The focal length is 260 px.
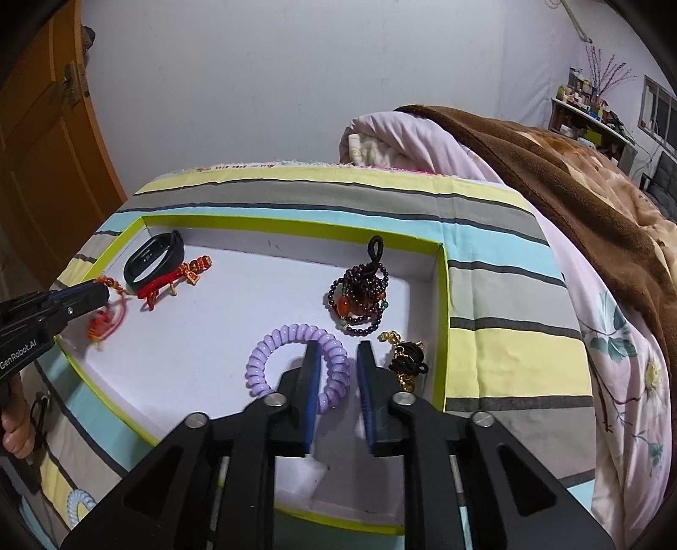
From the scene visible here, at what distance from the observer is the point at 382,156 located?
1.537 ft

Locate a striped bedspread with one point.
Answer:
[508, 347]

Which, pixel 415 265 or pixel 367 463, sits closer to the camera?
pixel 367 463

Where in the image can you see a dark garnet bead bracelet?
(360, 296)

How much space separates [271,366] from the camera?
0.133 metres

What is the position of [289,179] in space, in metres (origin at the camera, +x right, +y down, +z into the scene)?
(-0.053, -0.118, 0.273)

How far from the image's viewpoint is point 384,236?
155 millimetres

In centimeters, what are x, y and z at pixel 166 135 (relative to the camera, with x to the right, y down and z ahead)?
(-76.3, -67.1, 84.5)

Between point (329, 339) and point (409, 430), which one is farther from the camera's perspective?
point (329, 339)

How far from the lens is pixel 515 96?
3.407 feet

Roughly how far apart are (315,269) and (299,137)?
1120 mm

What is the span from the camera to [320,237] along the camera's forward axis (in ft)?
0.554

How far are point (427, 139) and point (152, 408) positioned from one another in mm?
504

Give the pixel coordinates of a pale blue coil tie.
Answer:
(81, 510)

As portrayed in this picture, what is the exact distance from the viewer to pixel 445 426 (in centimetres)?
6.6

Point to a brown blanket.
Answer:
(571, 191)

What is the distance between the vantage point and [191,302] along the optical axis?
0.541 feet

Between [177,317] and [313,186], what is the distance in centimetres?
18.2

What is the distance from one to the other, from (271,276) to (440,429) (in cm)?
14.4

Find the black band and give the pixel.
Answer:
[155, 258]

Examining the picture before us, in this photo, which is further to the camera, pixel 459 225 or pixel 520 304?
pixel 459 225

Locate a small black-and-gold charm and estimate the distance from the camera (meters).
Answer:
(406, 360), 0.120 meters

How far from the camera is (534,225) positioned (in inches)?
8.05
